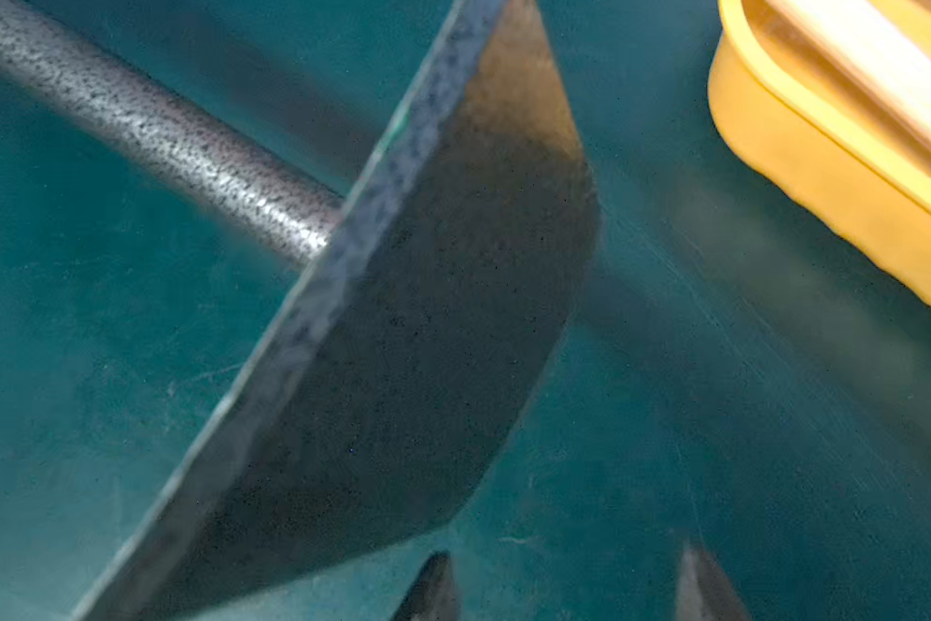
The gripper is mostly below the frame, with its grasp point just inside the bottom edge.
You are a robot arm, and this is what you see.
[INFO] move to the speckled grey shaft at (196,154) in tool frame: left 9.2 cm, then up 3.8 cm, then forward 9.2 cm
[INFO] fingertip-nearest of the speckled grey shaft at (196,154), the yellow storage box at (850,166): speckled grey shaft
